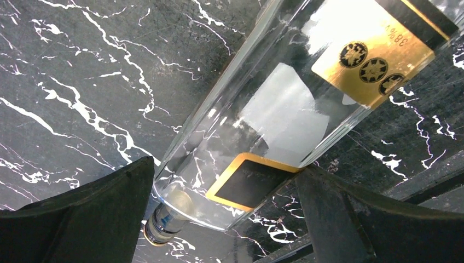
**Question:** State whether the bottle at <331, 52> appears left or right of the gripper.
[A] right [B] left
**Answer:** [A]

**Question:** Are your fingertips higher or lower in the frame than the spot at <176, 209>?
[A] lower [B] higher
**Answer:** [B]

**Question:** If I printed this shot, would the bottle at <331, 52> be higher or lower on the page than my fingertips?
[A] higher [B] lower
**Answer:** [A]

